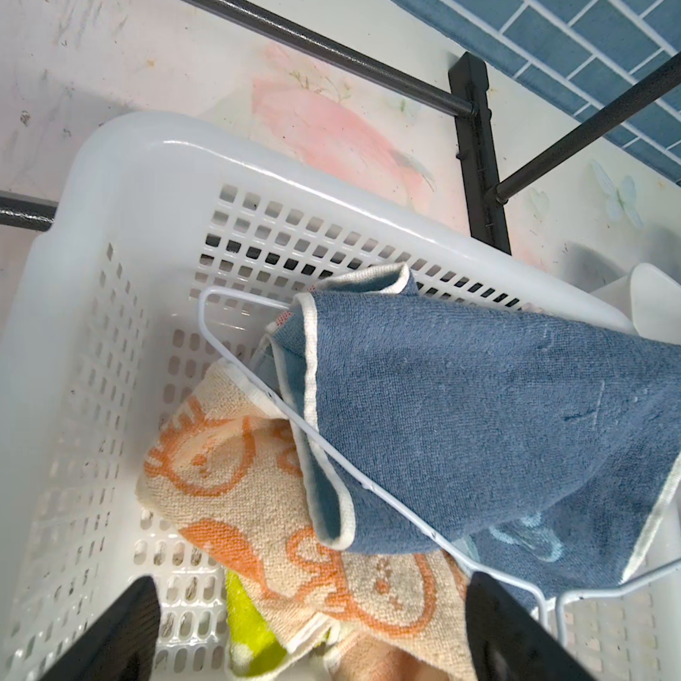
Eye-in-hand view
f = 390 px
Tell me the sideways distance I'd have to cover to line up with the denim-blue towel at column 490, row 408. -> right 9.4 cm
Which way is the orange-cream towel at column 238, row 504 from the fingertips, left or right, and how far? -> left 3.1 cm
